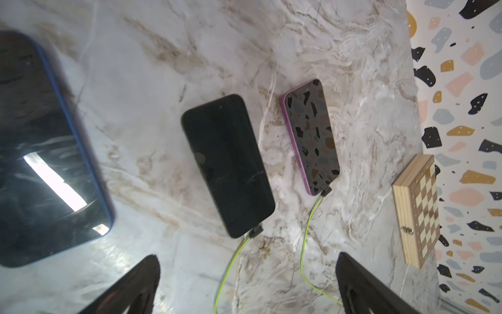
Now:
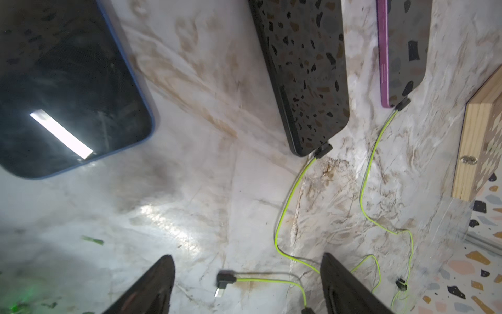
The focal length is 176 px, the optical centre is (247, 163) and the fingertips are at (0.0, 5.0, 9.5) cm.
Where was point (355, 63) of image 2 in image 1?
[278, 168]
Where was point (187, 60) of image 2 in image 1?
[143, 179]
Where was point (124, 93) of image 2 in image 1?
[94, 203]
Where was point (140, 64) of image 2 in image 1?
[108, 185]
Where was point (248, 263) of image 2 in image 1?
out of view
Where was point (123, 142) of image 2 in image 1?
[86, 237]
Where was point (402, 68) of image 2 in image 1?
[317, 168]
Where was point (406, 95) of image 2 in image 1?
[328, 184]
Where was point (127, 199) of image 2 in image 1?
[83, 278]
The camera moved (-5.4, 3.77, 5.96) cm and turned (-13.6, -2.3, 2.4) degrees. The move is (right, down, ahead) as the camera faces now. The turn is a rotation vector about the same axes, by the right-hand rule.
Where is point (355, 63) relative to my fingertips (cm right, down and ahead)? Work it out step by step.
Match in image 1: (278, 168)
Lens distortion: small
With the camera's turn undone = (278, 168) rotated by (13.6, 2.3, -2.4) degrees = (285, 124)
Parallax in x = 285 − 355 = -70 px
Pixels from centre = 285 − 247 = 38 px
Depth = (focal length × move right − pixels from centre × move ahead) ÷ parallax = (176 × (-5.4) − 38 × 5.96) ÷ (-70) = (-950.4 − 226.48) ÷ (-70) = -1176.88 ÷ (-70) = 16.8 cm
Right of the camera ≈ 10.3 cm
Down from the camera ≈ -8.9 cm
From the fingertips = (right, down, depth) − fingertips = (10.3, -8.9, 16.8) − (0.0, 5.0, 9.5) = (10.3, -13.9, 7.3) cm
Between the fingers? no
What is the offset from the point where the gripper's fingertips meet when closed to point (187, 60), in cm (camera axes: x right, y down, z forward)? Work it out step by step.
Match in image 1: (143, 179)
Lens distortion: small, but non-square pixels can throw off triangulation
Estimated depth ≈ 10.8 cm
Right of the camera ≈ -3.7 cm
Down from the camera ≈ -5.9 cm
From the fingertips = (right, down, depth) − fingertips = (-3.7, -5.9, 10.8) − (0.0, 5.0, 9.5) = (-3.7, -10.9, 1.3) cm
Between the fingers? no
